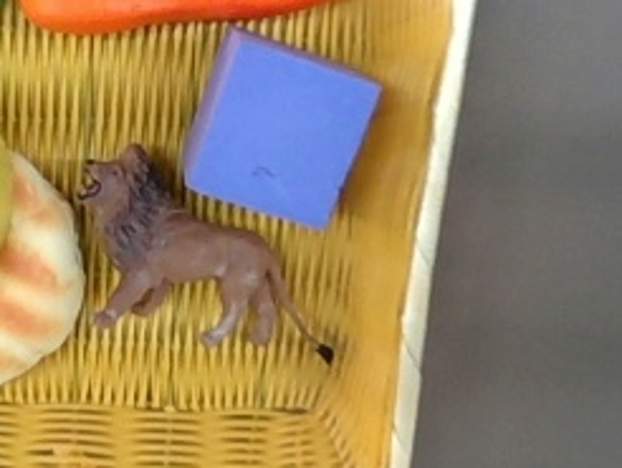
1. Would the purple block make it through a 100 millimetres-wide passage?
yes
